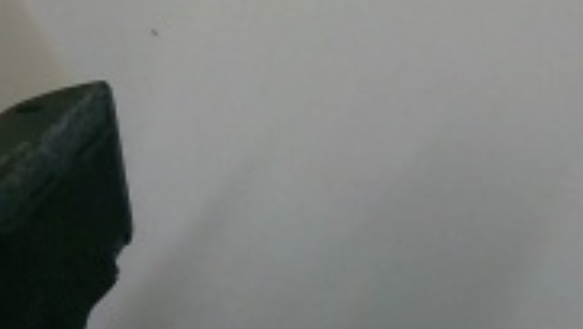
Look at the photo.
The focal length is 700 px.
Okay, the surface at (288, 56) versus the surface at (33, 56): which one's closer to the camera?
The surface at (33, 56).
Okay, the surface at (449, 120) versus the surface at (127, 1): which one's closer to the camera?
The surface at (449, 120).
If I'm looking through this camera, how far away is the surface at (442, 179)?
Approximately 15 centimeters.
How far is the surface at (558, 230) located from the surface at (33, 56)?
Approximately 11 centimeters.
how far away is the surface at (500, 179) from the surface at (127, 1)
Approximately 12 centimeters.
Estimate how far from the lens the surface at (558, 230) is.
Approximately 13 centimeters.
